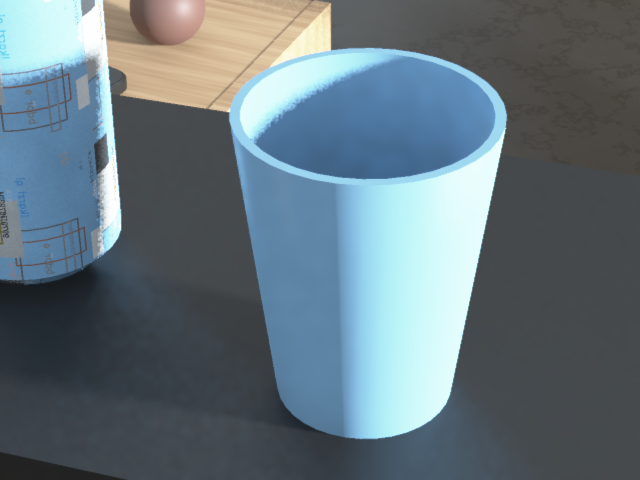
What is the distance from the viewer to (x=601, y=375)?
0.50 meters

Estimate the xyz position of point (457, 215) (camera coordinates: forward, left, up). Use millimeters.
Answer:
(435, -36, 6)

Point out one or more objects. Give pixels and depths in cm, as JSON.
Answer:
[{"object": "cup", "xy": [366, 243], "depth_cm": 43.0}]

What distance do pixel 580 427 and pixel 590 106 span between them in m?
2.97

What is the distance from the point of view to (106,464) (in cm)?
47.0

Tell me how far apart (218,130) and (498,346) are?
0.17 m

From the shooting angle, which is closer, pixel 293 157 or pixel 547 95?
pixel 293 157

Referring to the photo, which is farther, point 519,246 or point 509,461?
point 519,246

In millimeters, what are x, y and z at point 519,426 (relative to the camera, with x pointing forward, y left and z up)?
(483, -59, -55)

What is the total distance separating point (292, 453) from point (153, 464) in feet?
0.13

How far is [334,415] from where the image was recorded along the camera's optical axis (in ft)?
1.56

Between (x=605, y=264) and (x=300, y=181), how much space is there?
0.17 m

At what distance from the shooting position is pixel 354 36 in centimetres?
366.4

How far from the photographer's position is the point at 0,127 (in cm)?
50.3

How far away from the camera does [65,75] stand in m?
0.50

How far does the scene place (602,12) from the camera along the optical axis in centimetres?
375.9

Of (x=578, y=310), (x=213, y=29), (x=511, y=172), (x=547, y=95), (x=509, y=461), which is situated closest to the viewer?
(x=509, y=461)

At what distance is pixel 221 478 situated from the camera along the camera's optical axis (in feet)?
1.52
